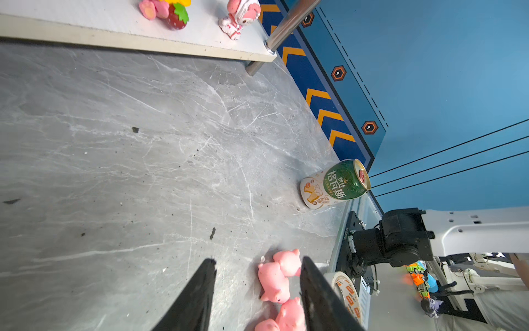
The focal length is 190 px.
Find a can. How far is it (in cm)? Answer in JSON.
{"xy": [340, 183], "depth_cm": 31.4}
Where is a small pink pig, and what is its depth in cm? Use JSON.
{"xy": [274, 282], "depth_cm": 22.2}
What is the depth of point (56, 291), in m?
0.128
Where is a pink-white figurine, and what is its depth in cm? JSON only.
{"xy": [245, 11], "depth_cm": 25.3}
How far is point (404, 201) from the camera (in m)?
0.631
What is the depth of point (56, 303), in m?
0.126
